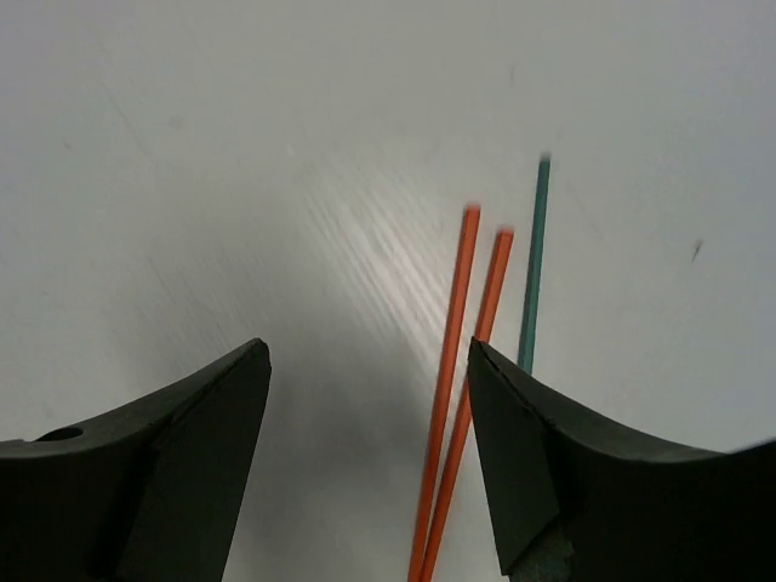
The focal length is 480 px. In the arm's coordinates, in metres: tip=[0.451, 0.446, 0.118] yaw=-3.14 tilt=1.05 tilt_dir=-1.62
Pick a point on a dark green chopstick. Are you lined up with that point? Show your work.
Dark green chopstick: at (534, 255)
Where the gripper would land if lowered straight down: (361, 359)
Gap right in the image ≈ 0.085 m
Gap up in the image ≈ 0.052 m
Image right, in the arm's axes = (cos(yaw), sin(yaw)) = (cos(-3.14), sin(-3.14)) = (-1.000, -0.002)
Image up, in the arm's axes = (-sin(yaw), cos(yaw)) = (0.002, -1.000)
Move = gap right * image right + gap up * image up = 0.085 * (-1.000, -0.002) + 0.052 * (0.002, -1.000) = (-0.085, -0.052) m
Target = tip + move = (0.451, 0.446) + (-0.085, -0.052) = (0.366, 0.394) m
Distance to move = sqrt((-0.085)^2 + (-0.052)^2) = 0.100 m
Lined up (within 0.02 m)? 0.100 >= 0.02, so no
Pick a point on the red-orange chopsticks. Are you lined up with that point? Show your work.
Red-orange chopsticks: at (449, 357)
Where the gripper would land if lowered straight down: (361, 359)
Gap right in the image ≈ 0.042 m
Gap up in the image ≈ 0.001 m
Image right, in the arm's axes = (cos(yaw), sin(yaw)) = (cos(-3.14), sin(-3.14)) = (-1.000, -0.002)
Image up, in the arm's axes = (-sin(yaw), cos(yaw)) = (0.002, -1.000)
Move = gap right * image right + gap up * image up = 0.042 * (-1.000, -0.002) + 0.001 * (0.002, -1.000) = (-0.042, -0.001) m
Target = tip + move = (0.451, 0.446) + (-0.042, -0.001) = (0.409, 0.445) m
Distance to move = sqrt((-0.042)^2 + (-0.001)^2) = 0.042 m
Lined up (within 0.02 m)? 0.042 >= 0.02, so no
